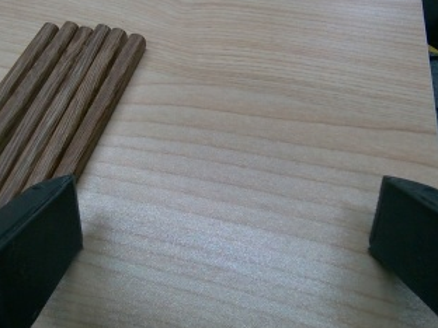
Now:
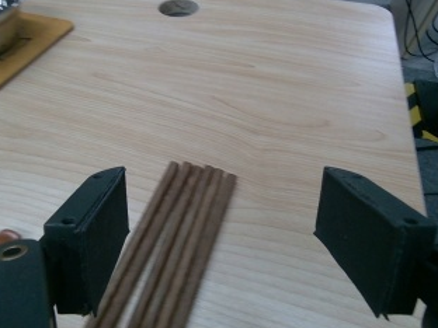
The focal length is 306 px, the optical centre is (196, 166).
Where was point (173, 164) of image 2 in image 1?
[48, 27]
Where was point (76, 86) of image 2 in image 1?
out of view
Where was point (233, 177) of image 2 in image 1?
[141, 41]
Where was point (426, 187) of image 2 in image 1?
hidden
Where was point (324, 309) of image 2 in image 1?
[266, 221]
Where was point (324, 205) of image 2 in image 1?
on the gripper
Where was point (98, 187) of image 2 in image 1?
on the gripper
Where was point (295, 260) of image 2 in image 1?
[226, 152]
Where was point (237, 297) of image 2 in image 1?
[129, 212]
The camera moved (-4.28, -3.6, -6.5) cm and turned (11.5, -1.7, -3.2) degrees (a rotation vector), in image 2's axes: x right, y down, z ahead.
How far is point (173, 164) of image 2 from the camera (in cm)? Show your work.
In image 1: (48, 27)
Lens distortion: small
Without the rotation = (48, 27) rotated by (-11.5, 1.7, 3.2) degrees = (74, 90)
Shift in x = 74 - 173 = -99 px
Pixels from centre = 74 - 196 = -122 px
Depth = (focal length * move right - pixels from centre * move ahead) / shift = (306 * (-4.28) - (-122) * (-6.5)) / (-99) = (-1309.68 - 793) / (-99) = -2102.68 / (-99) = 21.2 cm
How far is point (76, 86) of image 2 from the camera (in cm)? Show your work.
In image 1: out of view, so can't triangulate
Depth ~ 27.6 cm
